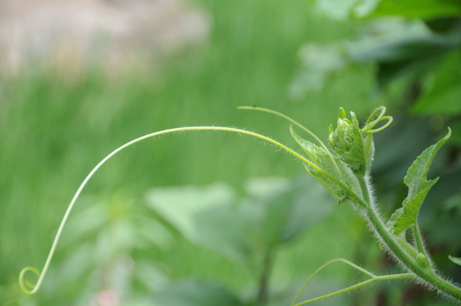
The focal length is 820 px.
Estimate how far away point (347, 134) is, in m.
0.325
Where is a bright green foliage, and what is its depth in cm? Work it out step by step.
Pixel: (416, 189)
Endpoints: (396, 234), (448, 128)
Apparent size = √((448 - 396)² + (234 - 128)²) = 118 px
Actual size ≈ 4.7 cm
Depth = focal length · actual size / apparent size = 820 · 4.7 / 118 = 32.7 cm
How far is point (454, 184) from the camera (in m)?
0.493
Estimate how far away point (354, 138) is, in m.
0.324
